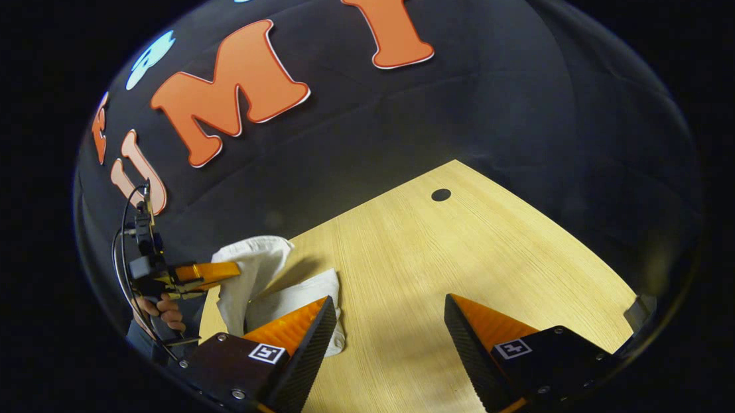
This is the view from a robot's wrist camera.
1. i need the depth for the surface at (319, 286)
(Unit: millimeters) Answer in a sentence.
The depth is 427 millimeters.
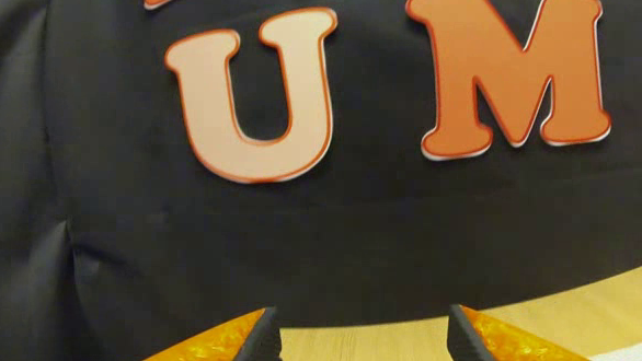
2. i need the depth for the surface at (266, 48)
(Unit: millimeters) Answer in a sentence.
The depth is 509 millimeters.
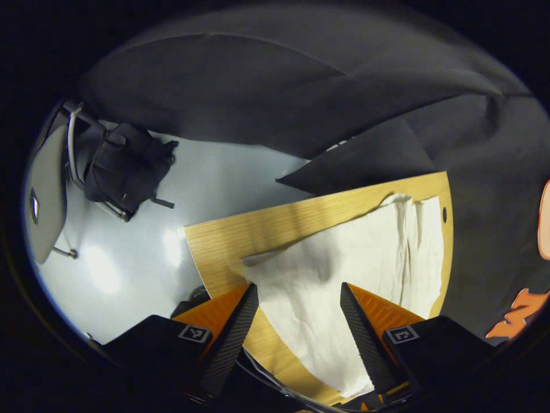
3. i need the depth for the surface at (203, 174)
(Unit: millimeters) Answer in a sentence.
The depth is 788 millimeters.
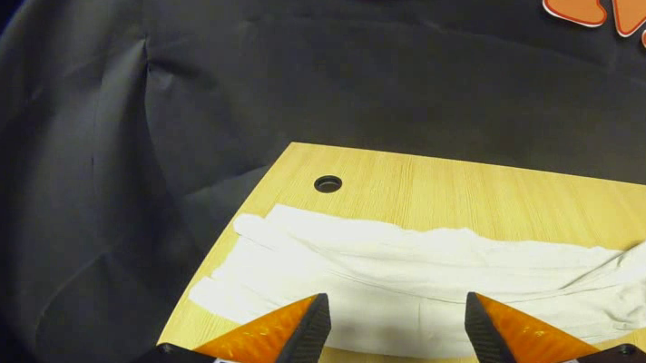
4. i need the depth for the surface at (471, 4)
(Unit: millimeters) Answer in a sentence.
The depth is 331 millimeters.
